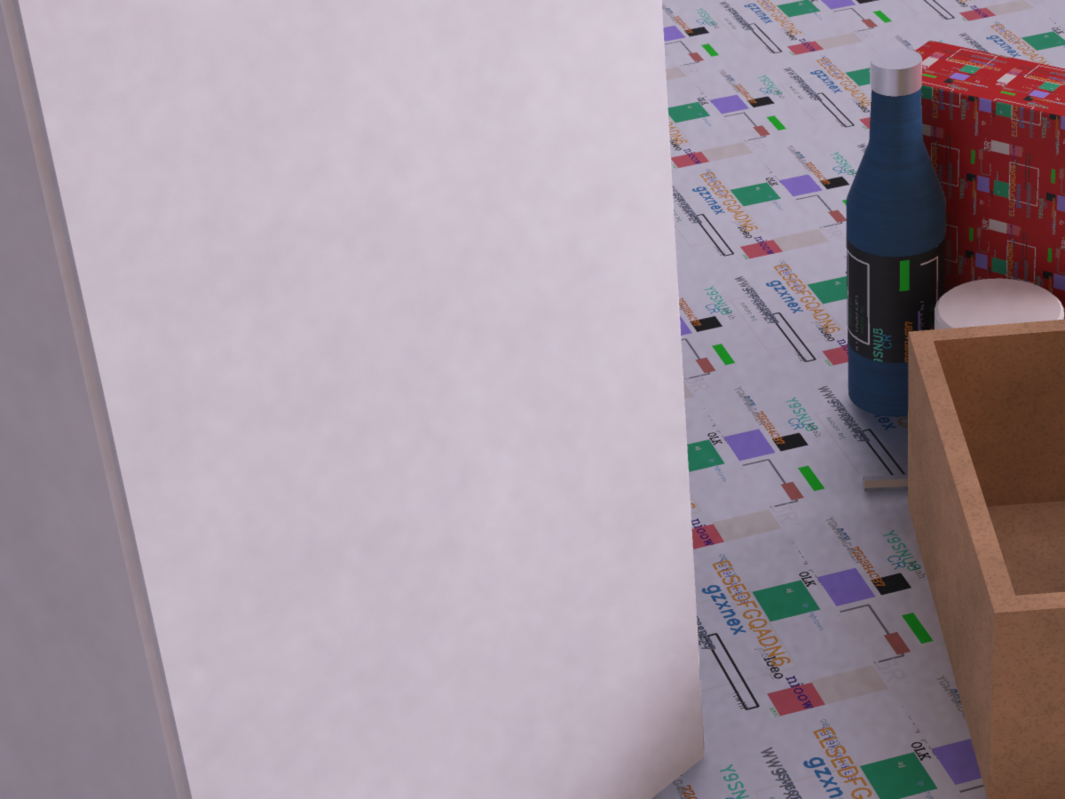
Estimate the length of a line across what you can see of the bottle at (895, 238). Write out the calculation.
Real size ≈ 23.6 cm
Endpoints: (895, 48), (895, 416)
Size in pixels = 416 - 48 = 368 px
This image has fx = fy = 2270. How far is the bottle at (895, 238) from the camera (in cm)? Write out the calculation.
Distance = focal length * real size / size in pixels = 2270 * 23.6 / 368 = 145.6 cm
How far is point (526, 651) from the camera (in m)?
1.034
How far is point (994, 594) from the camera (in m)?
1.074
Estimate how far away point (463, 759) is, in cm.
102.6
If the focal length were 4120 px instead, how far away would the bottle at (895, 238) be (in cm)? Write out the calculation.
Distance = focal length * real size / size in pixels = 4120 * 23.6 / 368 = 264.2 cm
